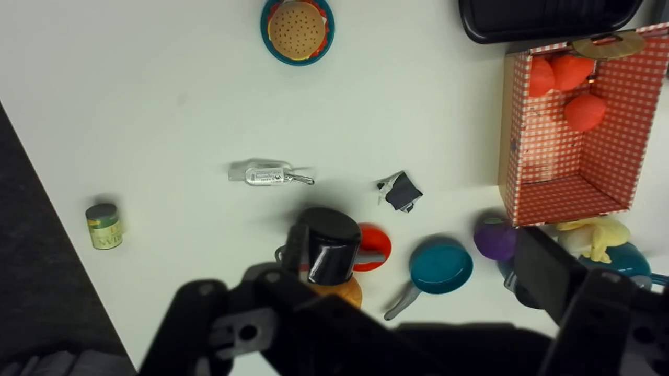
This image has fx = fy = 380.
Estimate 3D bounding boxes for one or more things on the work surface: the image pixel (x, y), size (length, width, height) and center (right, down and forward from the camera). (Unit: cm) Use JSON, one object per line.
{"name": "small green can", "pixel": [104, 225], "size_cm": [6.1, 4.5, 5.2], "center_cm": [-36.3, 5.7, 61.8]}

